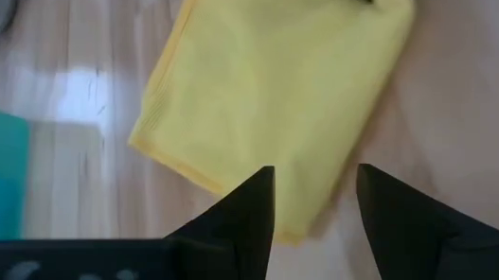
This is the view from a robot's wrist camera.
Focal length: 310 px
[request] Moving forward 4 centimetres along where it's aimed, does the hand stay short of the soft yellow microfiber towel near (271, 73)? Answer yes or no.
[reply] yes
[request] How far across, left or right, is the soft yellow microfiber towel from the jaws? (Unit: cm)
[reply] left: 1.9
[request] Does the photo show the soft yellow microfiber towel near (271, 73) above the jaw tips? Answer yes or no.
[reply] yes
